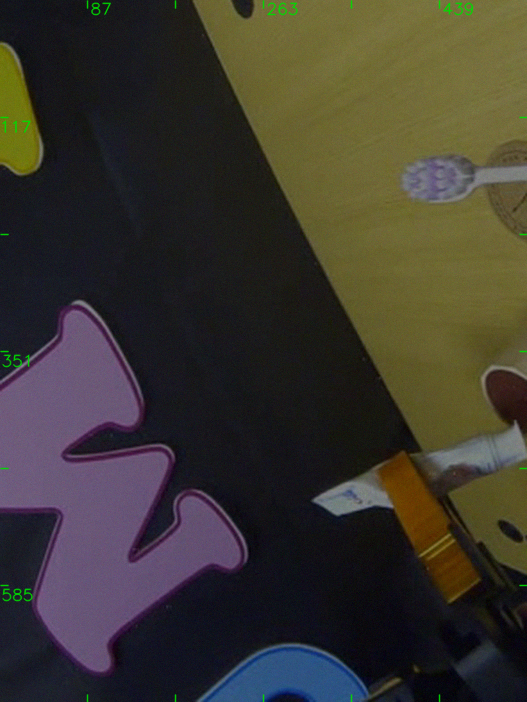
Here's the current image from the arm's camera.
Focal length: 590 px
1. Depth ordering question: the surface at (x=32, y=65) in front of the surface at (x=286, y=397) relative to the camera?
Yes
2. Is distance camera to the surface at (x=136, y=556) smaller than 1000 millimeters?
Yes
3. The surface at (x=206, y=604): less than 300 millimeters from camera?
No
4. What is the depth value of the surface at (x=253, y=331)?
About 737 millimeters
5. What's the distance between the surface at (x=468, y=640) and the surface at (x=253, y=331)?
About 542 millimeters
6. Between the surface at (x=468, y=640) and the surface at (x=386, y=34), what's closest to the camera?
The surface at (x=468, y=640)
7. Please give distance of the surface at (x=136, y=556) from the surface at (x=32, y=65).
About 585 millimeters
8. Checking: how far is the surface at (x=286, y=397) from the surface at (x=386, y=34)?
About 478 millimeters
